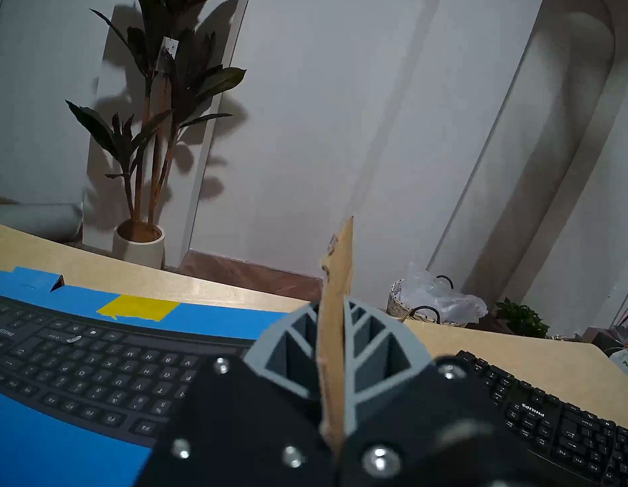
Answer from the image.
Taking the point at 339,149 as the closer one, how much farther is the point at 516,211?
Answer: approximately 0.26 m
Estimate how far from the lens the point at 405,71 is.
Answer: approximately 1.44 m
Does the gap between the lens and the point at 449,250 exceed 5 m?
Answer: no
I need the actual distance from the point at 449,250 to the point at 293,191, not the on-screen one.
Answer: approximately 1.07 m
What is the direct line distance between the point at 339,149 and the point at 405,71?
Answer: approximately 0.50 m
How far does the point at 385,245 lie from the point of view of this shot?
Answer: approximately 1.73 m
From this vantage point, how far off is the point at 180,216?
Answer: approximately 1.58 m
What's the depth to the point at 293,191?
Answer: approximately 1.76 m
